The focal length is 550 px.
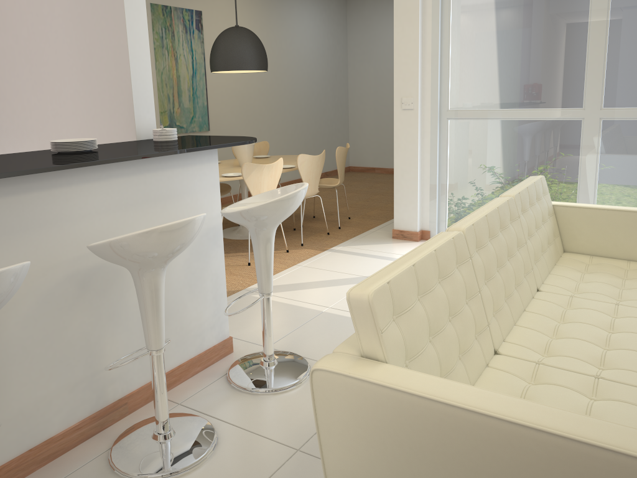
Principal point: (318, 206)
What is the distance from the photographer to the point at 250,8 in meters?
7.76

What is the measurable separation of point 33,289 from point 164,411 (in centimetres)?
72

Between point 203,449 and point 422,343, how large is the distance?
1.16 meters

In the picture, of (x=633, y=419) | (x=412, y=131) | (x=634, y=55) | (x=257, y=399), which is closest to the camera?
(x=633, y=419)

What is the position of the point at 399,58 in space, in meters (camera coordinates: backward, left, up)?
(-5.20, -0.77, 1.40)

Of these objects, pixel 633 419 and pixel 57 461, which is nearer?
pixel 633 419

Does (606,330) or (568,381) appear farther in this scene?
(606,330)

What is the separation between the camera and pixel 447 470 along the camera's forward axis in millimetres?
1303

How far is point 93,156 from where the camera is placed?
239cm

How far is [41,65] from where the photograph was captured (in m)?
3.64

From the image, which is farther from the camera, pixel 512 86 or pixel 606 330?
pixel 512 86

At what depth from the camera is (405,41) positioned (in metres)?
5.14

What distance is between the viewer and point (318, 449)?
2291mm

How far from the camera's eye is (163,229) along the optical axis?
1948 mm

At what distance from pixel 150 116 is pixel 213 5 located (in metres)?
4.34

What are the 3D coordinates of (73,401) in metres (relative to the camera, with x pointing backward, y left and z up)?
(-2.34, 1.04, -0.83)

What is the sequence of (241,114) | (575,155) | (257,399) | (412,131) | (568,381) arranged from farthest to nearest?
1. (241,114)
2. (412,131)
3. (575,155)
4. (257,399)
5. (568,381)

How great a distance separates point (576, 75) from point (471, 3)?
3.65ft

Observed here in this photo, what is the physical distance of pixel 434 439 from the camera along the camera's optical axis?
131 cm

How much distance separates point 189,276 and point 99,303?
0.54 m

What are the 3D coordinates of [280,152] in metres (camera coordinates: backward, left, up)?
(-8.65, 0.59, 0.85)

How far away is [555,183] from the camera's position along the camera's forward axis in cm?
481

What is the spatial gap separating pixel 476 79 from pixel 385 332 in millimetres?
4027
